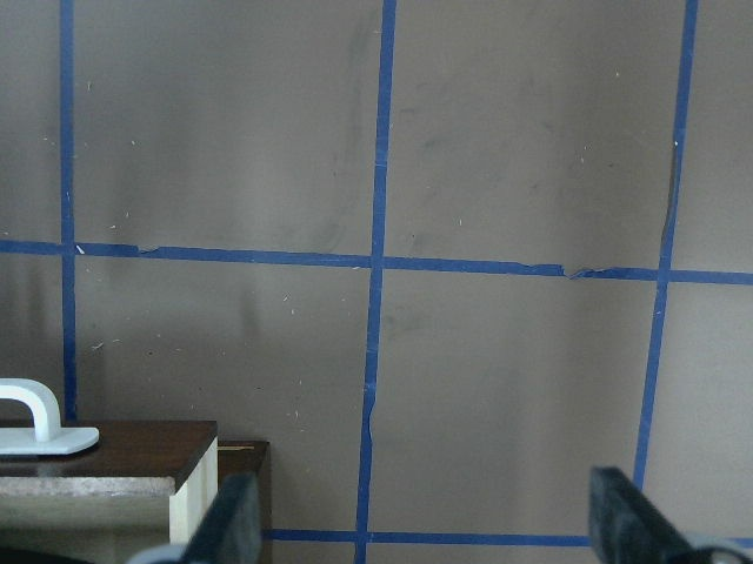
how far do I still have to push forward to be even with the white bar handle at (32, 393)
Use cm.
15.6 centimeters.
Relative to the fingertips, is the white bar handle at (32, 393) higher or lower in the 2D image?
The white bar handle at (32, 393) is higher in the 2D image.
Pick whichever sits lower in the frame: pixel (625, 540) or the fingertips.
In the frame, pixel (625, 540) appears lower than the fingertips.
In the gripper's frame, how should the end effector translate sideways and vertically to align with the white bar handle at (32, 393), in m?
Move 0.217 meters to the left and 0.023 meters down.
